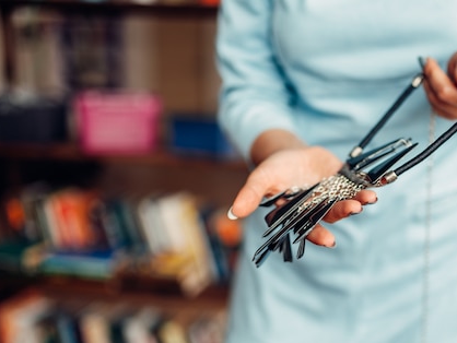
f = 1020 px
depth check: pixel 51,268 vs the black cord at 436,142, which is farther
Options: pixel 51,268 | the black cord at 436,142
pixel 51,268
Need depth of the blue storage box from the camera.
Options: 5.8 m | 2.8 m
2.8 m
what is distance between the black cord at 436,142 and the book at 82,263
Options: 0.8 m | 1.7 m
1.7 m
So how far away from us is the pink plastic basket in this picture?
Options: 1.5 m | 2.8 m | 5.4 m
2.8 m
